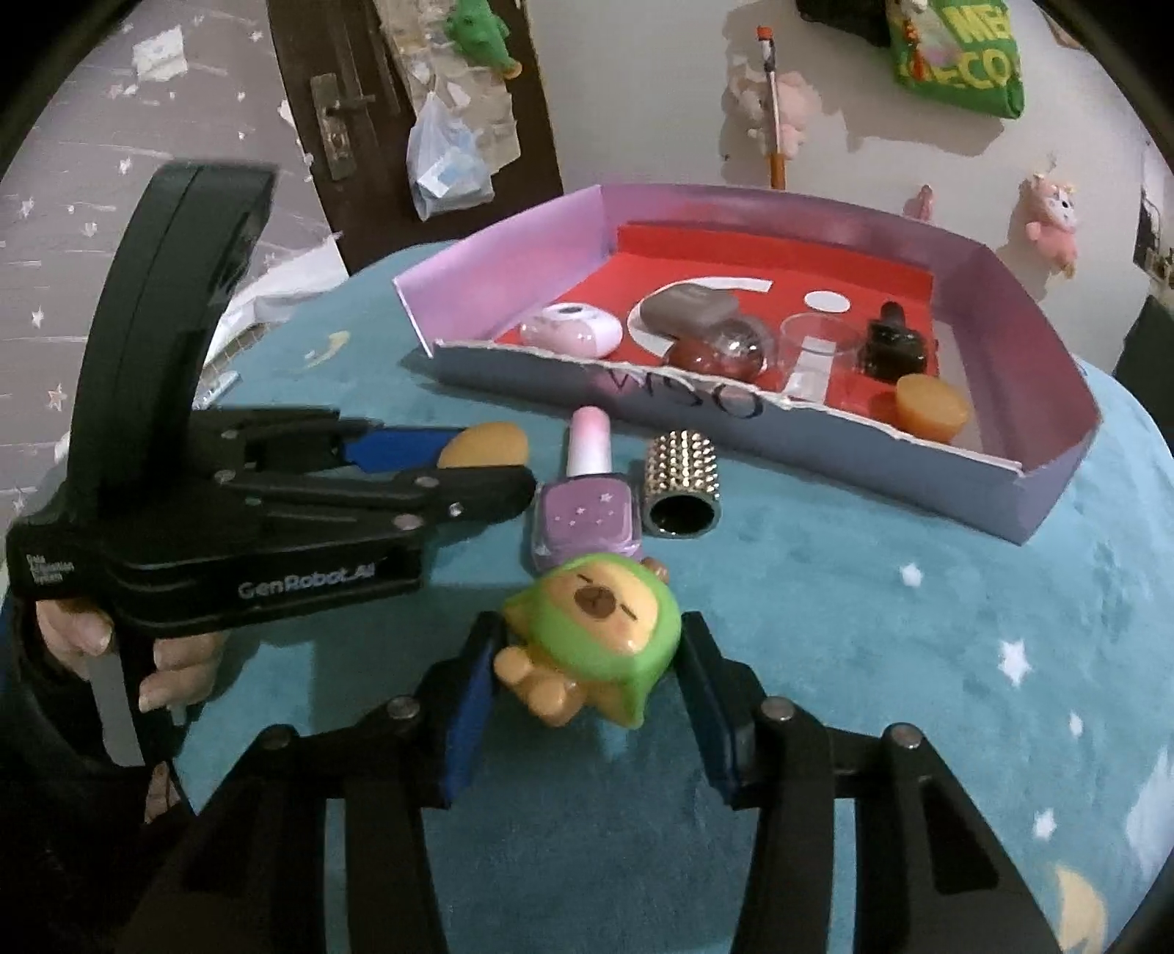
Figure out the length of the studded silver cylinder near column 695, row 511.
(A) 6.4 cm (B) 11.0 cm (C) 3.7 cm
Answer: C
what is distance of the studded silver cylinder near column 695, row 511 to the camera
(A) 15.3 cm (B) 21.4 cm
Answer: A
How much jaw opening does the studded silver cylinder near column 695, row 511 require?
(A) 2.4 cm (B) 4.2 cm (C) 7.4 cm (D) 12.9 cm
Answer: A
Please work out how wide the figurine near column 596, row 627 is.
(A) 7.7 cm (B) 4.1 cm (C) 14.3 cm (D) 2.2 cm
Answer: B
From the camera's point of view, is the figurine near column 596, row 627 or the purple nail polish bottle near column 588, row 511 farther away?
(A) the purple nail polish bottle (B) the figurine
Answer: A
